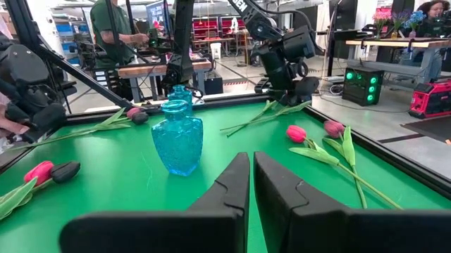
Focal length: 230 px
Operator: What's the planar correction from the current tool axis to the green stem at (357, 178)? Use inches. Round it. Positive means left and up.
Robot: -8, -6
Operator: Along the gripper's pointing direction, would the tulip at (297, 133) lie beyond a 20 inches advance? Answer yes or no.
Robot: No.
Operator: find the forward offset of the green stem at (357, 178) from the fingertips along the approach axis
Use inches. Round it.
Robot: 8
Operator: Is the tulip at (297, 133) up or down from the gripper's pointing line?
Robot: down
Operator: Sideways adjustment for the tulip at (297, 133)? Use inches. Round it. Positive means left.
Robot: -6
